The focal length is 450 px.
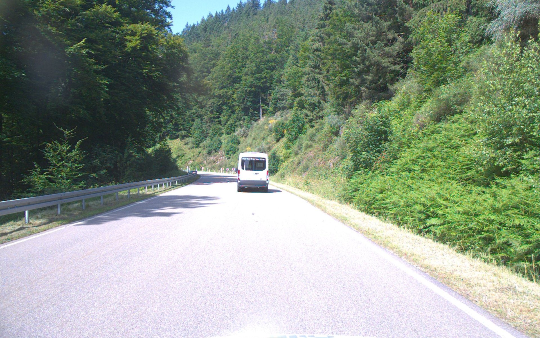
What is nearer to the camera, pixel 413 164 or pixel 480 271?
pixel 480 271

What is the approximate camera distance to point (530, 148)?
11.2 m

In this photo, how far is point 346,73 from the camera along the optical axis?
51044mm

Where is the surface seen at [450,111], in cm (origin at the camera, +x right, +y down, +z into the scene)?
(789, -234, 2038)

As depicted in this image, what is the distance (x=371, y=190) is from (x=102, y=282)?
14.7 m

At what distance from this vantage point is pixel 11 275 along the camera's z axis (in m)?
6.51

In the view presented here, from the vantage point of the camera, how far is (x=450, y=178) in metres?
13.9

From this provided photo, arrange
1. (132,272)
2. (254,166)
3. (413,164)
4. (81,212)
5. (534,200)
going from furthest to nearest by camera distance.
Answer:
(254,166) → (413,164) → (81,212) → (534,200) → (132,272)

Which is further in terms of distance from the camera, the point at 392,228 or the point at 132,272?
the point at 392,228

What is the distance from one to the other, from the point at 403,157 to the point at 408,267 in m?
14.3

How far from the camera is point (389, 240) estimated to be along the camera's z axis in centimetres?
978

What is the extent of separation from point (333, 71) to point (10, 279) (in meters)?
51.1

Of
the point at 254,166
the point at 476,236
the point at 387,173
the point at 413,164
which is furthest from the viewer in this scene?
the point at 254,166

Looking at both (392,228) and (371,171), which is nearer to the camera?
(392,228)

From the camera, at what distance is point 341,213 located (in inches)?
615

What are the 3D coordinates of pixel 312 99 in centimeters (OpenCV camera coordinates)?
(567, -939, 6714)

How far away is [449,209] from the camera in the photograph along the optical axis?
38.0 feet

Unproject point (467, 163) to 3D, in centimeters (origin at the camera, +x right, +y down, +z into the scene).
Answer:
(631, -9, 1487)

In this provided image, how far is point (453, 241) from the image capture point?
10.8 meters

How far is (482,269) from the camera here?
7.03 metres

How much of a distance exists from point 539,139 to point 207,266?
28.5 ft

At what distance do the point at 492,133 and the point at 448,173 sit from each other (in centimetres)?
356

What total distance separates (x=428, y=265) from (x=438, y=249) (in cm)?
173
